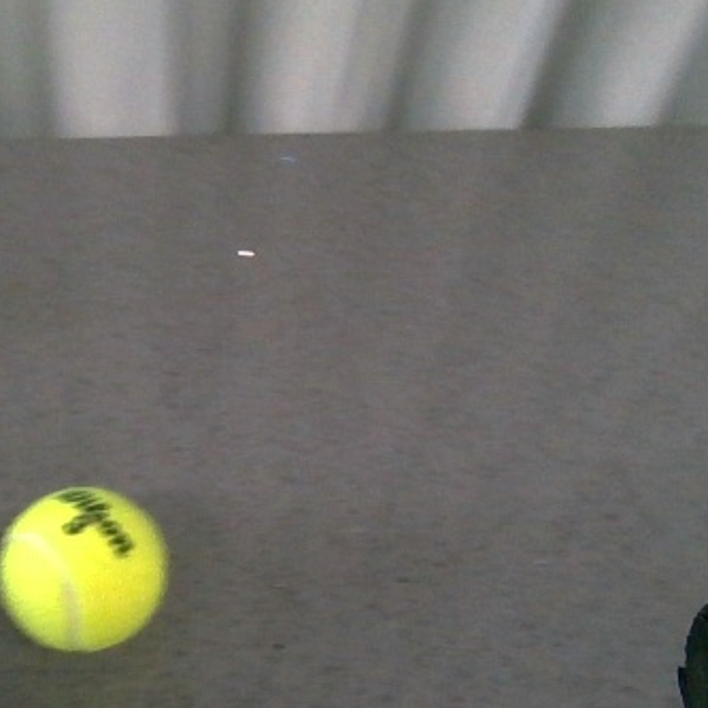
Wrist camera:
Sharing only one half of the picture, right or left, which half would mostly leave out the yellow-green ball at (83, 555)?
=> right
Which side of the photo is the yellow-green ball not on, right or left?
=> right
